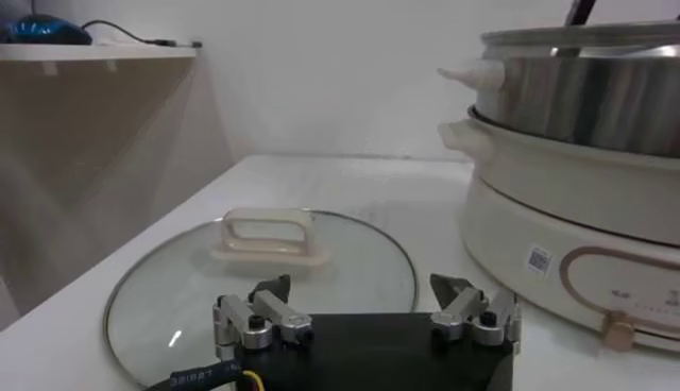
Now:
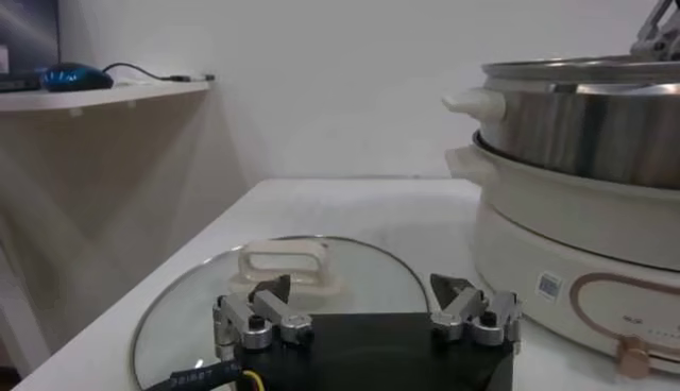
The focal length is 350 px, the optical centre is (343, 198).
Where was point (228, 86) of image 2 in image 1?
[216, 55]
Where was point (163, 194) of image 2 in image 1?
[145, 166]
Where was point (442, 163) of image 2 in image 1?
[435, 139]
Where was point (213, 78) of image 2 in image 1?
[200, 45]
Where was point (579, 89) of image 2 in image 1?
[582, 53]
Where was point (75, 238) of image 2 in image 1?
[52, 209]
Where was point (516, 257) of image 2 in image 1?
[507, 231]
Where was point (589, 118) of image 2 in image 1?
[590, 84]
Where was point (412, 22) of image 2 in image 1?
out of view
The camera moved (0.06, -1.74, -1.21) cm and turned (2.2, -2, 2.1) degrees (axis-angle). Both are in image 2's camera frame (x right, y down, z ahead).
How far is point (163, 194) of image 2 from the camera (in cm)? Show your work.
Match in image 1: (145, 166)
Lens distortion: small
With the camera's turn undone = (145, 166) rotated by (-2.2, 2, -2.1) degrees = (160, 187)
Parallax in y = 187 - 194 = -7 px, too small to triangulate
Depth: about 82.0 cm
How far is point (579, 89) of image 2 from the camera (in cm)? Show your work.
Match in image 1: (582, 53)
Lens distortion: small
With the camera's turn undone = (582, 53) rotated by (-2.2, 2, -2.1) degrees = (591, 56)
Parallax in y = 56 - 89 = -33 px
Pixels from centre = 56 - 198 = -142 px
Depth = (focal length * move down - pixels from centre * move ahead) / parallax = (350 * (-1.74) - (-142) * (-1.21)) / (-33) = (-609 - 171.82) / (-33) = -780.82 / (-33) = 23.7 cm
